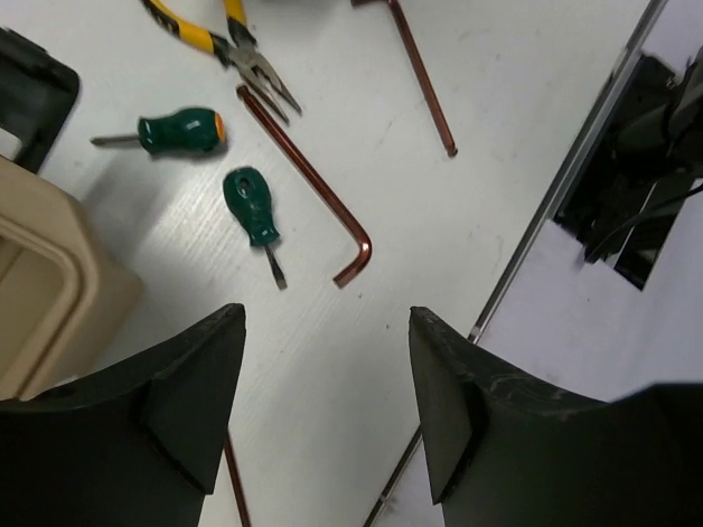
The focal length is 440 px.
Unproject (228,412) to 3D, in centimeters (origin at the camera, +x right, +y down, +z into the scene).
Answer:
(-3.7, 4.5, 13.0)

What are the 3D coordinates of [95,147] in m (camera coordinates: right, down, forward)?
(-0.195, -0.089, 0.329)

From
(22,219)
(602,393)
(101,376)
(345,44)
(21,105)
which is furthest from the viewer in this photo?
(602,393)

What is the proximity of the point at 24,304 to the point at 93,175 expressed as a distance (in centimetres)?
10.7

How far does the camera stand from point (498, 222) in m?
0.400

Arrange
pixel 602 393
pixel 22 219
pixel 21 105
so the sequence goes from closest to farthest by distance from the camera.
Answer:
1. pixel 22 219
2. pixel 21 105
3. pixel 602 393

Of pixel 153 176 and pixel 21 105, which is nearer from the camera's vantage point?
pixel 21 105

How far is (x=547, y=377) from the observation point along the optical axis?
39.8 centimetres

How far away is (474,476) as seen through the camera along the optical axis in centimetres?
7.9

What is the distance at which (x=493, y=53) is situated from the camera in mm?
410

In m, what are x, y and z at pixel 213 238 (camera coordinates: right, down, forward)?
(-0.109, -0.019, 0.344)

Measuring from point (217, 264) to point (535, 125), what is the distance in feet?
1.035

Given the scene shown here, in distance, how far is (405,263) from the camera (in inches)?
14.90

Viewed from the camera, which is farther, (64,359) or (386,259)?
(386,259)

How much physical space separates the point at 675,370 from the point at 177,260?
1.550ft

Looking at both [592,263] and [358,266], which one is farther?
[592,263]

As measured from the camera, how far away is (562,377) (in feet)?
1.317

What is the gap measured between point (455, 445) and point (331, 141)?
1.038 feet

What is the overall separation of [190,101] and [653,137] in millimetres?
385

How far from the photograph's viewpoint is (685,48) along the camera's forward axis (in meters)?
0.457

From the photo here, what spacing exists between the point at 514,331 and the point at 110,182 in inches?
14.06

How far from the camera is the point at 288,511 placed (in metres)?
0.344

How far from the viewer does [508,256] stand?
401 millimetres
